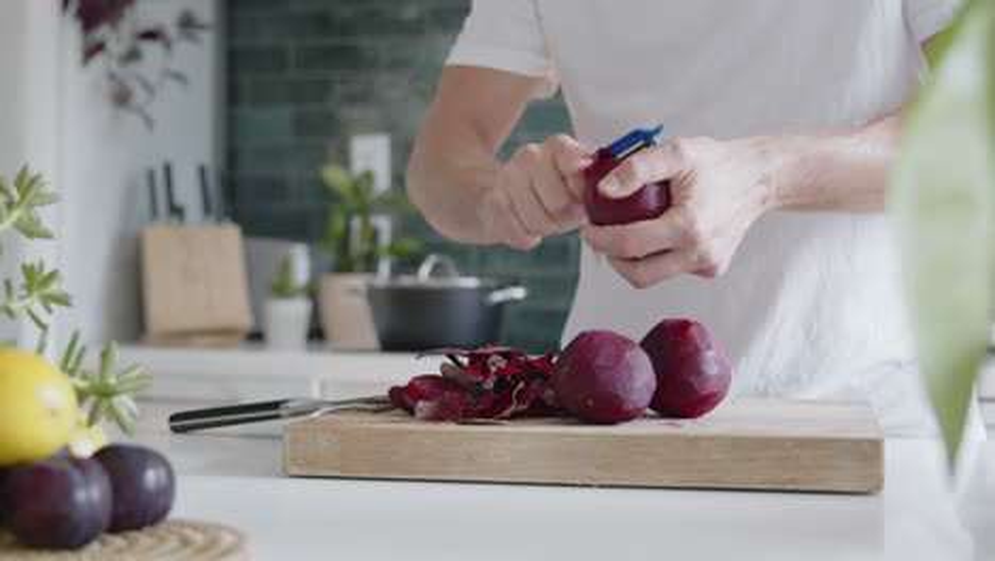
Query: What's the span of the pot lid @ (434, 277) along its longest direction? Say it as you would aloud.
Result: twenty-one centimetres
Query: Longest side of the kitchen utensil @ (606, 447) — how long? Say it as you would aloud.
Result: forty-four centimetres
Query: What's the range from the camera to the knife @ (262, 413)? Say it as you would aloud.
Result: one hundred fifty-five centimetres
Query: From where this photo was taken, how far away is the pot lid @ (434, 277)? Say it as you would aloud.
Result: three hundred twenty-two centimetres
